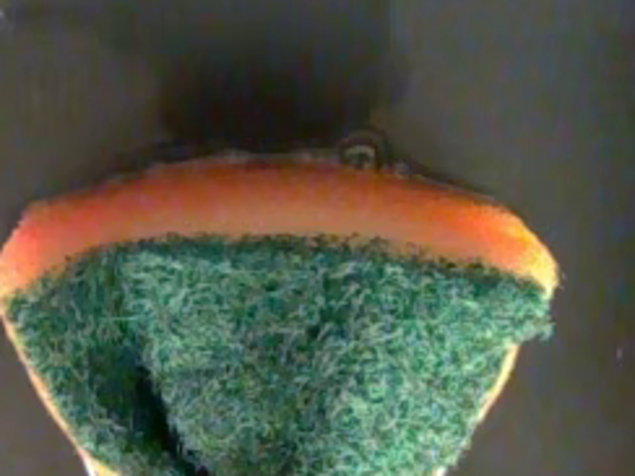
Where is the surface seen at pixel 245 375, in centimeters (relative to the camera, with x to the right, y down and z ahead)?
(-0.7, 1.3, 8.0)

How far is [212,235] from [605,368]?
0.064 metres

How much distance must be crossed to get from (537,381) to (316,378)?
4.8cm

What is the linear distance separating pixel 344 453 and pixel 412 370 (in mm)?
10

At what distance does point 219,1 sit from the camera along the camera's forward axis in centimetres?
9.8

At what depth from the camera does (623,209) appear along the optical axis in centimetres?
11.1

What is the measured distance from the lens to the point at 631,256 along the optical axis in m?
0.113

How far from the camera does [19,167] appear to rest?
10.1 cm

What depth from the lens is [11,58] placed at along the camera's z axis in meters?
0.097

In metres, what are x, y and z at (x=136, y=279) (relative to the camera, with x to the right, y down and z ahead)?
(-0.017, 0.004, 0.079)

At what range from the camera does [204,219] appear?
0.269 ft

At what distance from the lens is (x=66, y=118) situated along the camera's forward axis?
100 mm

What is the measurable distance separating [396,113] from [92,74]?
3.7 centimetres

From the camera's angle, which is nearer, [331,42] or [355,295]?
[355,295]

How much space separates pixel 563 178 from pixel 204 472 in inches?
2.32

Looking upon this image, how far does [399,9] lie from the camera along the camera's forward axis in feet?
0.332

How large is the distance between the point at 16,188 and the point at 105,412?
0.034 meters

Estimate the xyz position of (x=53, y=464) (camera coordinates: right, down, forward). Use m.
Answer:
(-0.036, 0.031, 0.112)

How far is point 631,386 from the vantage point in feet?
0.389

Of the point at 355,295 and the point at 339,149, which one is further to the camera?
the point at 339,149
